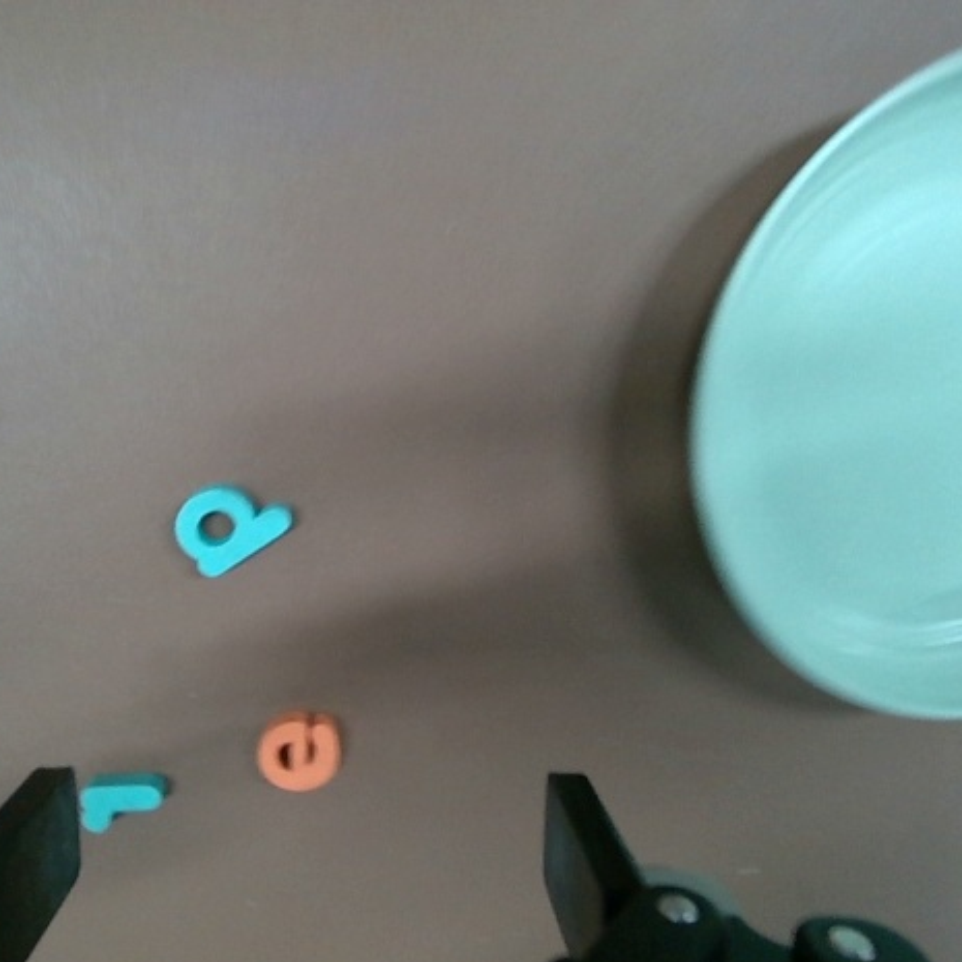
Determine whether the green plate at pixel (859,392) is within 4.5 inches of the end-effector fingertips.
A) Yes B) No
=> B)
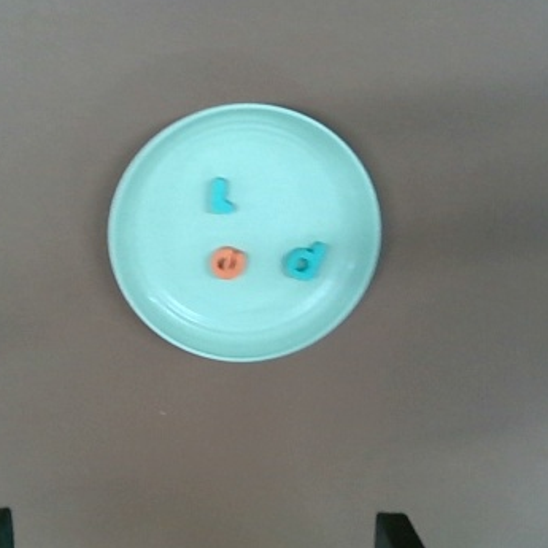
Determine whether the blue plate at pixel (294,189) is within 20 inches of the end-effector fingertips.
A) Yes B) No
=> A)
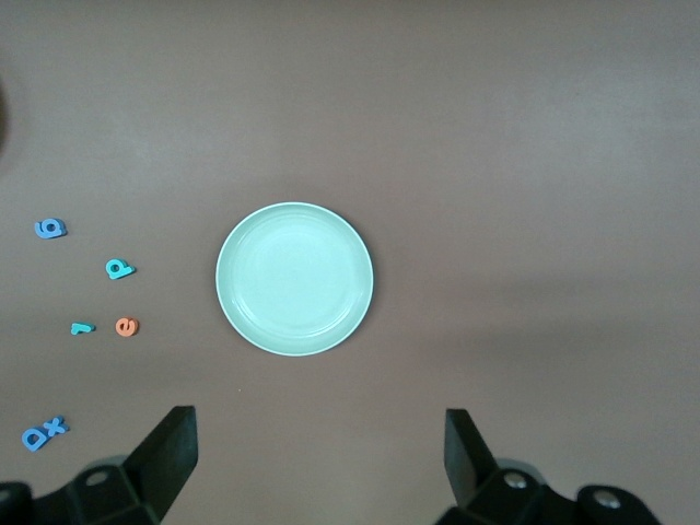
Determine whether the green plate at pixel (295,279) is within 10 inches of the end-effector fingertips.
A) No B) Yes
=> A)
